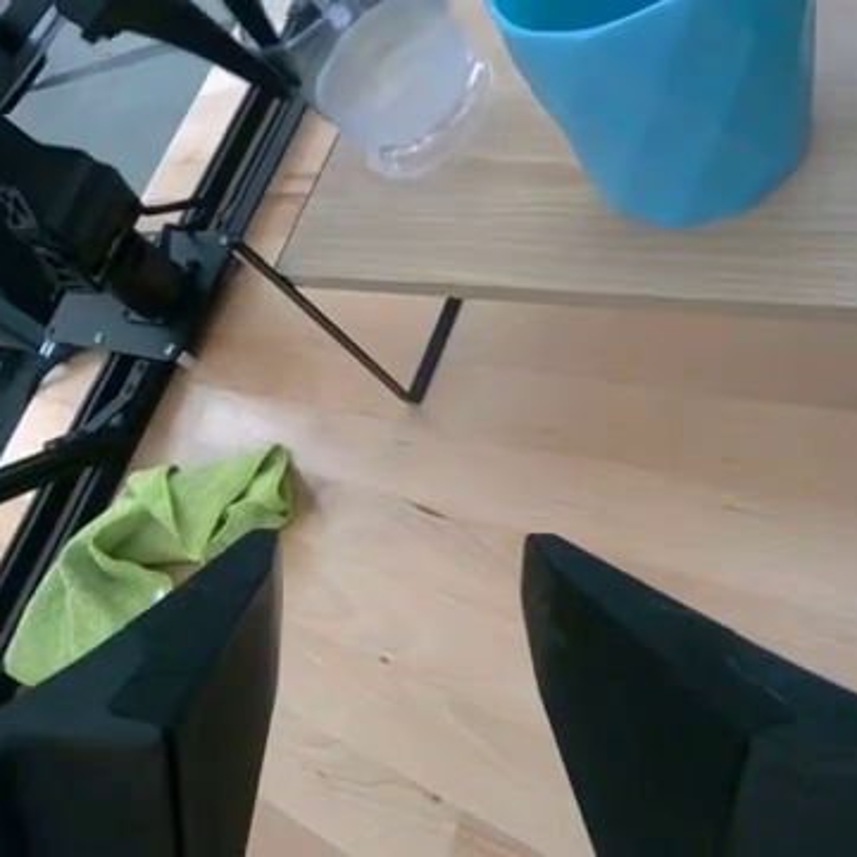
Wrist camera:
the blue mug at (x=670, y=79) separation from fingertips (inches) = 6.9
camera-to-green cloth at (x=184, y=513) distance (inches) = 20.7
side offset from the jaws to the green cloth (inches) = 4.6 to the left
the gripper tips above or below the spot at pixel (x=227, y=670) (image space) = above
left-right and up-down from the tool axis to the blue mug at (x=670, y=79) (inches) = 3.2 to the right, 2.8 up
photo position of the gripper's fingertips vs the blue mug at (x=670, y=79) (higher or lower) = lower
